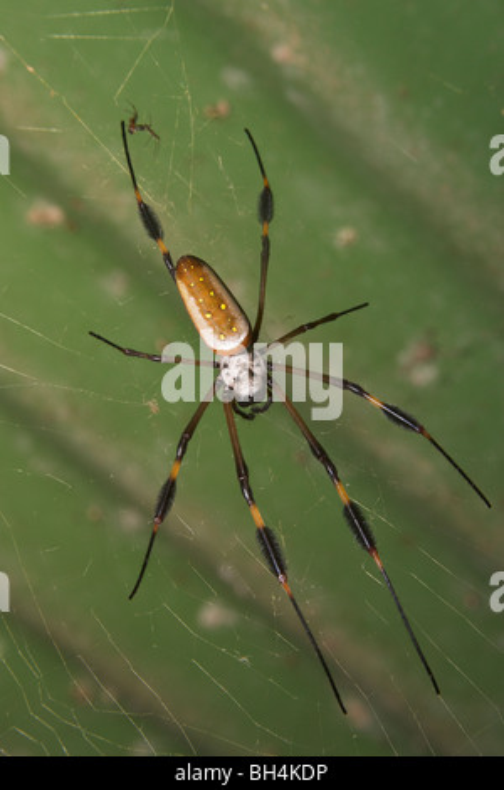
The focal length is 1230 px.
From where the picture was taken, the spider @ (241, 404) is about 211 millimeters away.
The range from the camera to the spot at pixel (214, 268) is 200 millimeters.
The depth of the spot at pixel (21, 404) is 193 millimeters.
A straight line from the spot at pixel (447, 204) to the spider @ (241, 404) would be 49 millimeters long.
The distance between the camera and the spot at pixel (2, 200) comes out to 191 millimeters.
